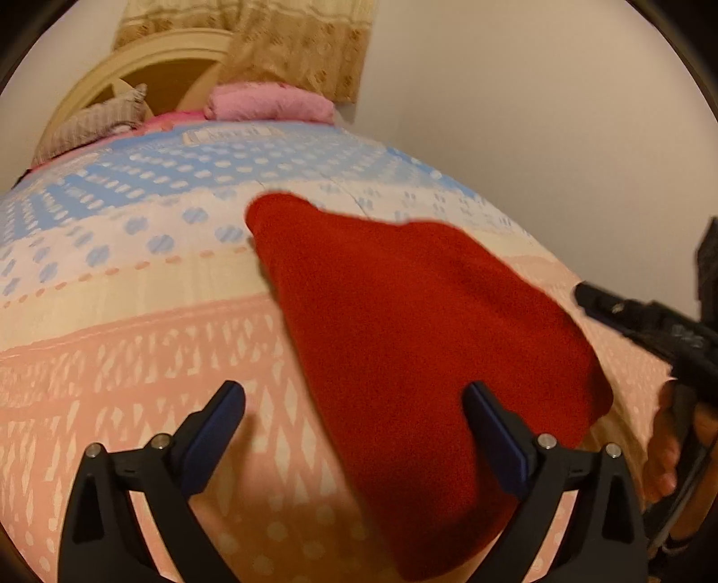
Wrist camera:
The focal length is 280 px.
Looking at this photo, what's the depth of the pink pillow at (269, 104), in centimeters? Round it. Write numbers in words. Answer: eighty-three centimetres
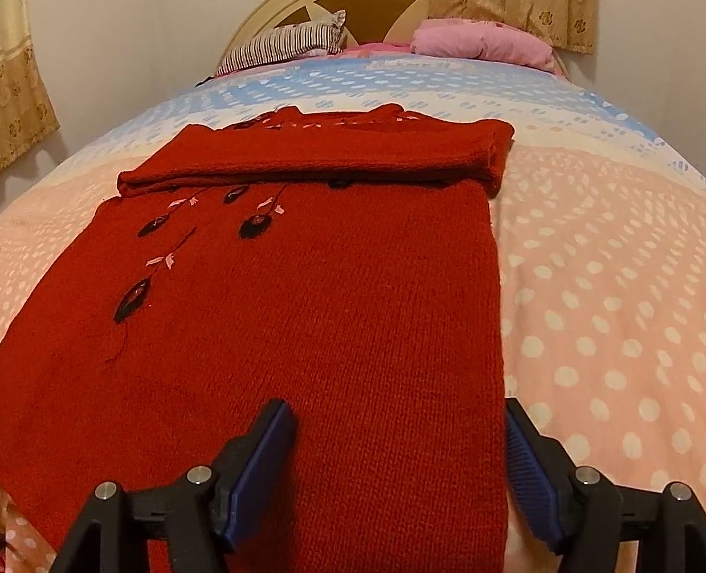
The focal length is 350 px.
Looking at this photo, what's the depth of the dotted quilt at (644, 290), in centimeters? Round it. Write numbers in words. Answer: fourteen centimetres
